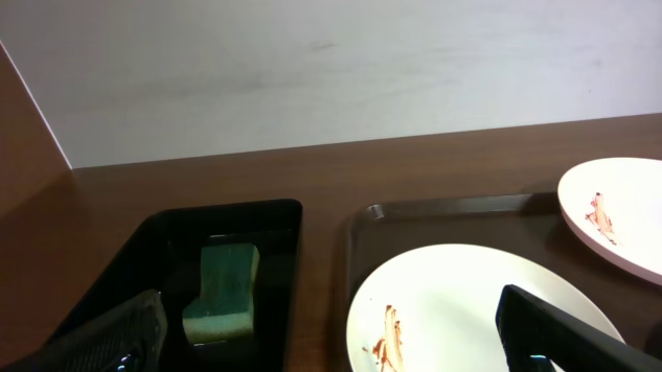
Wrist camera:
(1) please estimate depth for the surface at 561,147
Give it in cm.
Solution: about 51.8 cm
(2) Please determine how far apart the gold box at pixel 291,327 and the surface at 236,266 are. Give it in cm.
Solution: not in this picture
(3) Next: the sponge or the surface at 288,175, which is closer to the camera?
Solution: the sponge
